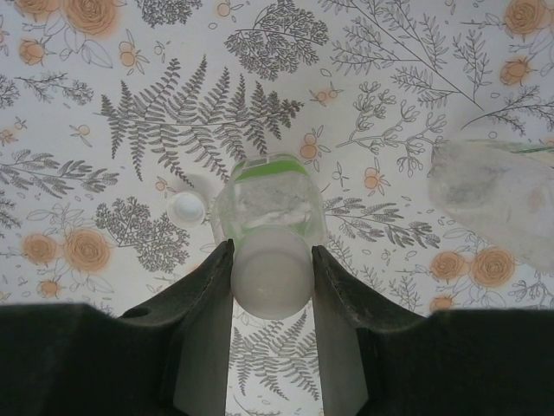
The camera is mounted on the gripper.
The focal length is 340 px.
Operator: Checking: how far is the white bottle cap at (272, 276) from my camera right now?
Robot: 12.6 cm.
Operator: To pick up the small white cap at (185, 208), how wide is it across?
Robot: 3.3 cm.
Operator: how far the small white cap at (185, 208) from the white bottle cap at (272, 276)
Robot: 17.8 cm.
